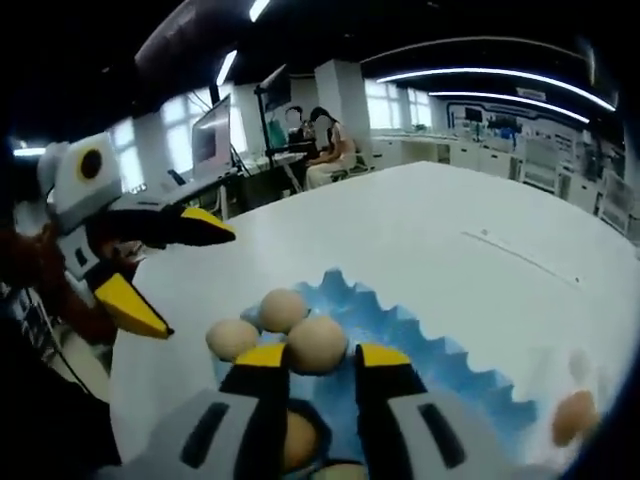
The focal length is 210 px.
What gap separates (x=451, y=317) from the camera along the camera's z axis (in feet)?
0.548

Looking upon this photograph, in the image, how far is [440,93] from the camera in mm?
4256

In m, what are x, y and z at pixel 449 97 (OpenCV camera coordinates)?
(3.813, -4.518, 4.227)

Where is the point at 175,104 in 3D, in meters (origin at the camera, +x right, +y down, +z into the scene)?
(-2.857, -2.786, 2.599)

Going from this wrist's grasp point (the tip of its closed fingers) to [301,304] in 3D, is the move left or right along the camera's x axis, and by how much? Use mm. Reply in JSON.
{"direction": "left", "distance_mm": 28}

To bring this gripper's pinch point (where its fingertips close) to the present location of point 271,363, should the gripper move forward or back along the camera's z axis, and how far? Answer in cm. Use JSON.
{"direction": "back", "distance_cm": 4.7}

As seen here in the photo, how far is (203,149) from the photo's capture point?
0.611m

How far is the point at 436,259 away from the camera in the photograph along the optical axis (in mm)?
248

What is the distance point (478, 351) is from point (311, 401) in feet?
0.467

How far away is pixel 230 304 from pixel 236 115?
4401mm

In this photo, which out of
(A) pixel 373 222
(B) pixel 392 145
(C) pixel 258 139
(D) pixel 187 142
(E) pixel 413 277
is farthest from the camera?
(C) pixel 258 139

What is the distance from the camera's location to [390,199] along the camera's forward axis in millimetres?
460

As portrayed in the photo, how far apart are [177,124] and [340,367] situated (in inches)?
180.58

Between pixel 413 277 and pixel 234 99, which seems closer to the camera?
pixel 413 277

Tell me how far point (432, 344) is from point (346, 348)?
64 mm

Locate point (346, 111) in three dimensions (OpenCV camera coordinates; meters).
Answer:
(0.455, -2.589, 3.374)

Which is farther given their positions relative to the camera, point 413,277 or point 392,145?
point 392,145

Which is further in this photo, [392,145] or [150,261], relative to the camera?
[392,145]

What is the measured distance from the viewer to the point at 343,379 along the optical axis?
0.369 feet

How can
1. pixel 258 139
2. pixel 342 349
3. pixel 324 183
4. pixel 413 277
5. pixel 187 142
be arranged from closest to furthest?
1. pixel 342 349
2. pixel 413 277
3. pixel 324 183
4. pixel 187 142
5. pixel 258 139

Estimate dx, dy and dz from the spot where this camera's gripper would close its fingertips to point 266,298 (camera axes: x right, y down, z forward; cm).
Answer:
(-5.8, -1.3, 3.9)

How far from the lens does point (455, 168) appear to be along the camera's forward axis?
2.428ft

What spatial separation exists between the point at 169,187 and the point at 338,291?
4.304 meters

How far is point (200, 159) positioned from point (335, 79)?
3781 millimetres

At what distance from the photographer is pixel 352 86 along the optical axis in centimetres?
323.7

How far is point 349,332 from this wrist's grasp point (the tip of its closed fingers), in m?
0.030

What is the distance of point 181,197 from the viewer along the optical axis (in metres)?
0.460
